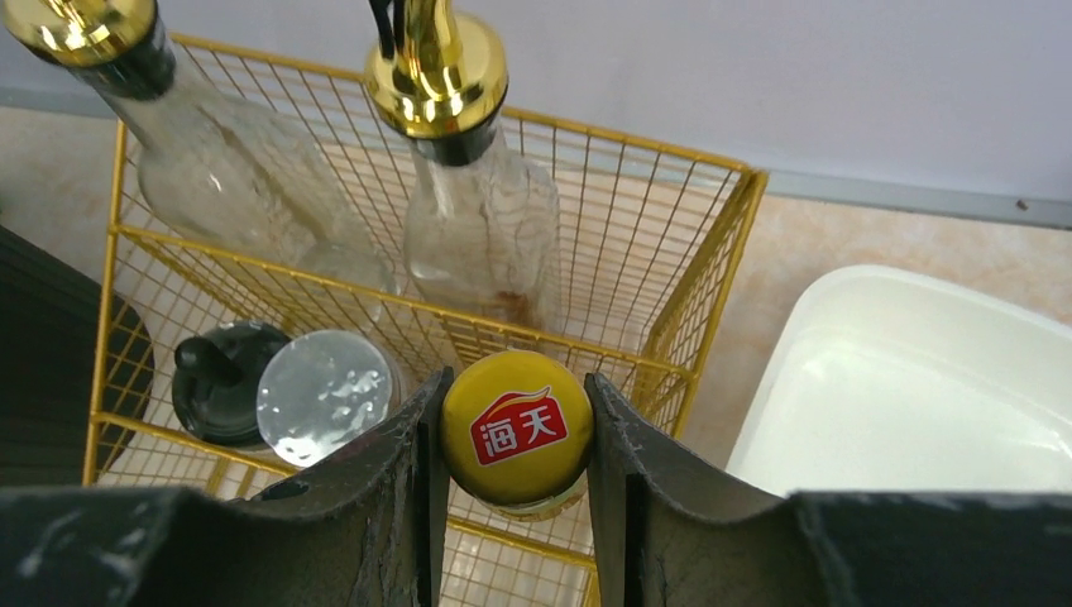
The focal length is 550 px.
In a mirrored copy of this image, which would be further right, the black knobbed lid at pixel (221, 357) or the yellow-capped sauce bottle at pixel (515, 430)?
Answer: the black knobbed lid
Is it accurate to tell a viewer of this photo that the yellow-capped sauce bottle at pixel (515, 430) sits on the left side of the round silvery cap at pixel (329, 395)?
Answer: no
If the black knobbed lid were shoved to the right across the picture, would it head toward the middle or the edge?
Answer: the middle
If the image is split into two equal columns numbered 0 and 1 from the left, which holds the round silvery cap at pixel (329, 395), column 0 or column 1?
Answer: column 0
